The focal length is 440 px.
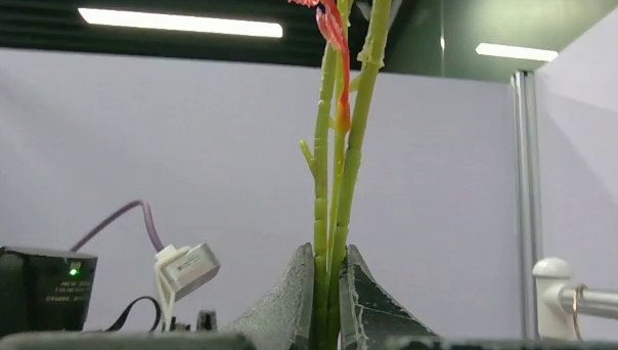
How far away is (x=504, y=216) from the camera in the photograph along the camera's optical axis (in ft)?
2.513

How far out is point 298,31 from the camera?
283.0cm

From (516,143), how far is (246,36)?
239.6 centimetres

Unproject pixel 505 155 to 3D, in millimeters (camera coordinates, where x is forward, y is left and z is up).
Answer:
(790, -360, 36)

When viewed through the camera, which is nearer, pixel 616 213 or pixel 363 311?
pixel 363 311

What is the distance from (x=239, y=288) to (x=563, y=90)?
0.619 meters

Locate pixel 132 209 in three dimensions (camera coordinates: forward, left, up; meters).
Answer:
(0.744, 0.290, -0.058)

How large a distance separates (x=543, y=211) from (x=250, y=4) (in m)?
2.254

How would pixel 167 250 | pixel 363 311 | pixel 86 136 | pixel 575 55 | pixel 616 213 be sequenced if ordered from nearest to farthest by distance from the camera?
pixel 363 311 < pixel 167 250 < pixel 616 213 < pixel 575 55 < pixel 86 136

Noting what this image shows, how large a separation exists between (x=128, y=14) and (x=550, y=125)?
8.599 feet

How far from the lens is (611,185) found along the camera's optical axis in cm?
58.1

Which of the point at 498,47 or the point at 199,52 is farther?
the point at 199,52

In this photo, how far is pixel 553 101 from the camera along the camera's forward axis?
0.731 metres

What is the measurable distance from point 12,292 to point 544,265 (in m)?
0.392

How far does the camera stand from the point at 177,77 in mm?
795

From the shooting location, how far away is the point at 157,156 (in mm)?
763

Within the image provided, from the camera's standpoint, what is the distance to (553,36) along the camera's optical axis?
2106mm

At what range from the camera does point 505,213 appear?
30.21 inches

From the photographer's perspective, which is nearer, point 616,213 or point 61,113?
point 616,213

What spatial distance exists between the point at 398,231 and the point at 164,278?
49.6 centimetres

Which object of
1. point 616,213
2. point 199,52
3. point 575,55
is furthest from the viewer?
point 199,52

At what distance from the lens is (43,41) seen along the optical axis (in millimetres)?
3045

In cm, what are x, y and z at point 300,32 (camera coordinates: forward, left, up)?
(284.6, 4.8, 89.2)
